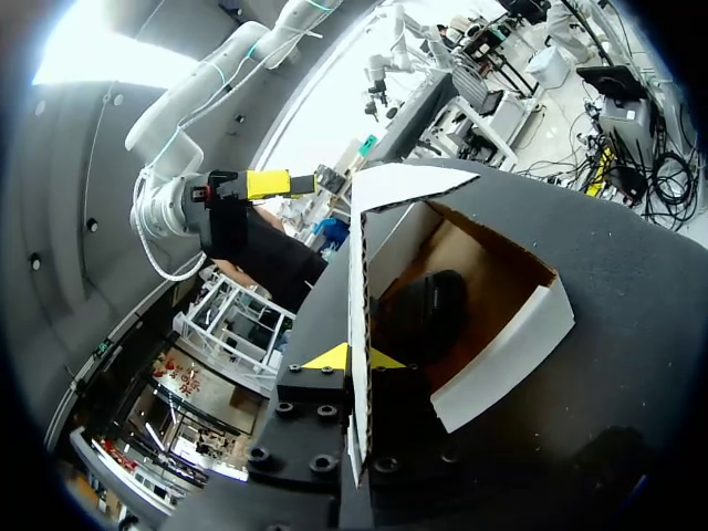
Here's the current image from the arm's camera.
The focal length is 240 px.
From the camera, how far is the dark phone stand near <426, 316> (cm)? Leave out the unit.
16.6

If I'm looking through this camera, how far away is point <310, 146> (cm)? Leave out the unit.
435.2

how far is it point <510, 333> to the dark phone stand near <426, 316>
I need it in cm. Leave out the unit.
8.2

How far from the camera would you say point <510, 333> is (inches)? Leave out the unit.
3.4

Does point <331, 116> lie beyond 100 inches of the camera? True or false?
true

